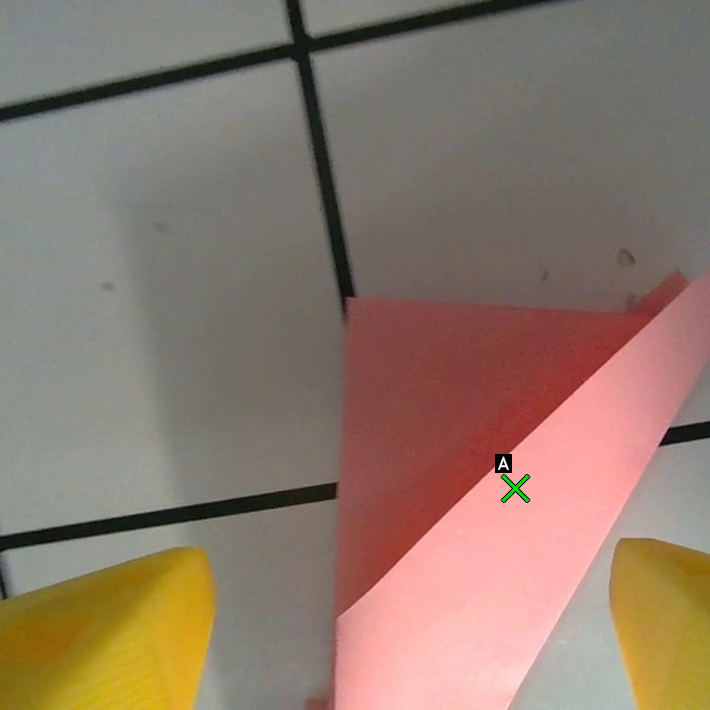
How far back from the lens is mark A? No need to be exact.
13 cm

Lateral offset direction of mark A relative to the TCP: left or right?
Right

